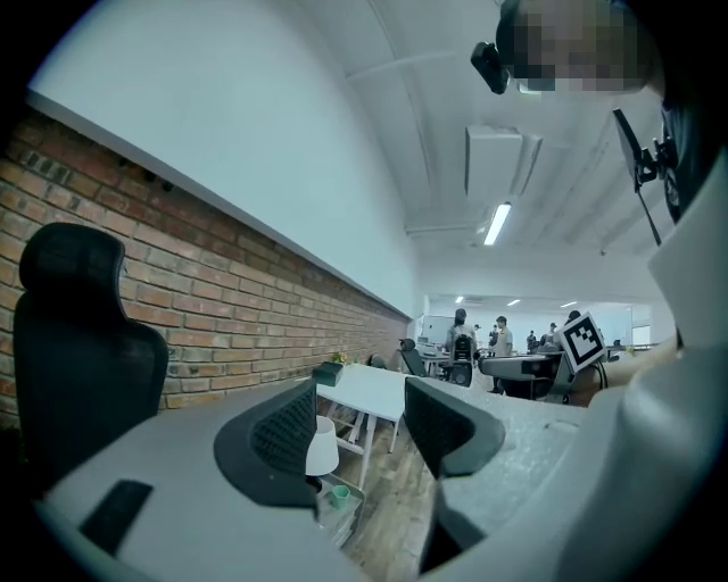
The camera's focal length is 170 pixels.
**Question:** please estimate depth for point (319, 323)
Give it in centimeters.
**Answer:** I'd estimate 112.2 cm.

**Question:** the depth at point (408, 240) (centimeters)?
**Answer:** Around 303.4 cm.

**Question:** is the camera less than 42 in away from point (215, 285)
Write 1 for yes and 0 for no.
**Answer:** 1

